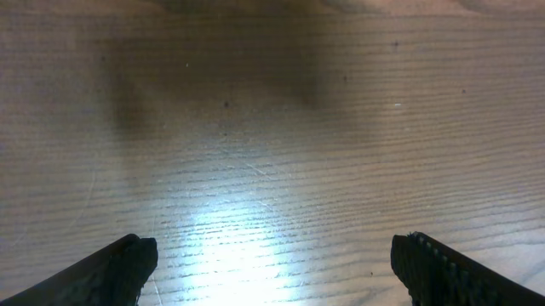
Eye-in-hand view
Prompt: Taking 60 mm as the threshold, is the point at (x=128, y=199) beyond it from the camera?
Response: Yes.

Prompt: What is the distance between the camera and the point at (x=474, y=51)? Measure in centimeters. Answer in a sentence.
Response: In camera coordinates, the point at (x=474, y=51) has a depth of 17.5 cm.

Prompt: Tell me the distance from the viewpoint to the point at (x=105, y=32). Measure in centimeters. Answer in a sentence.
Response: The camera is separated from the point at (x=105, y=32) by 12.8 cm.

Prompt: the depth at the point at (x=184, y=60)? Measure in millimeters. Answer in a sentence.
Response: The distance between the lens and the point at (x=184, y=60) is 138 mm.

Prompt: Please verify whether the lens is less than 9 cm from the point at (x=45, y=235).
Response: No.

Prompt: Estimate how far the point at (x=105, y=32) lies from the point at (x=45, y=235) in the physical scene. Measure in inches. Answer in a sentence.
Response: The distance separating the point at (x=45, y=235) and the point at (x=105, y=32) is roughly 4.1 in.

